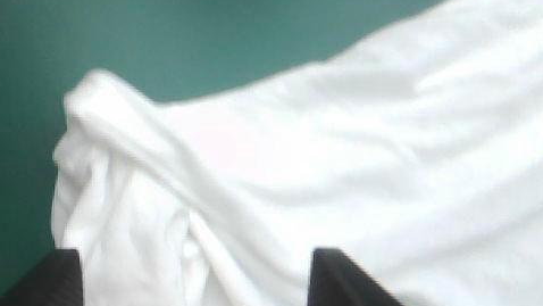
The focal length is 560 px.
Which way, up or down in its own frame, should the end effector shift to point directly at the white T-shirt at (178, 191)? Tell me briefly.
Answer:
Go down.
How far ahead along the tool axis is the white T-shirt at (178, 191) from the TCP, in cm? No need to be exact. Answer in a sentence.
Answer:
Along the tool axis, the white T-shirt at (178, 191) sits beyond the tool tip by 14 centimeters.
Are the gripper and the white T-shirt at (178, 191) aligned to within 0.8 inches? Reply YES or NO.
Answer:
NO
